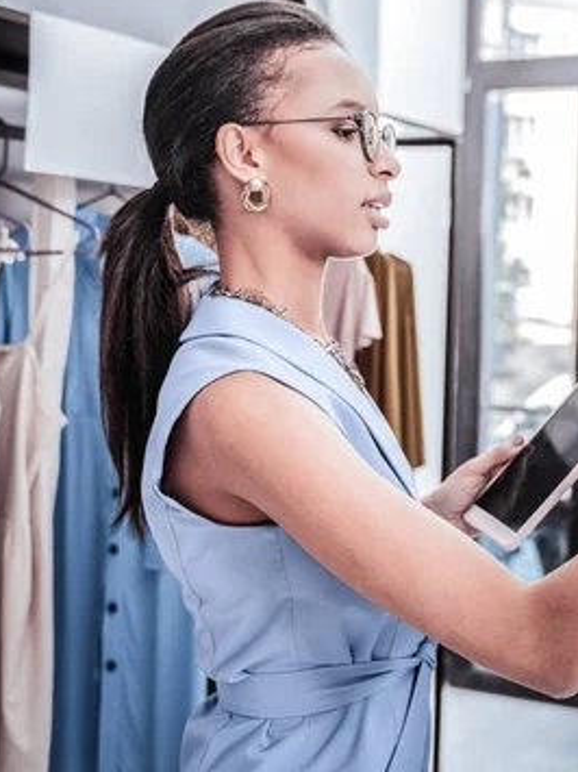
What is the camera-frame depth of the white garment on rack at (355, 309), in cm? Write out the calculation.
Opposite edges: (336, 259), (352, 360)
True size across the view: about 23.2 cm
Size in pixels = sqrt((352 - 336)^2 + (360 - 259)^2) = 102 px
Focal length: about 1260 px
Distance from the camera = focal length * true size / size in pixels = 1260 * 23.2 / 102 = 286.6 cm
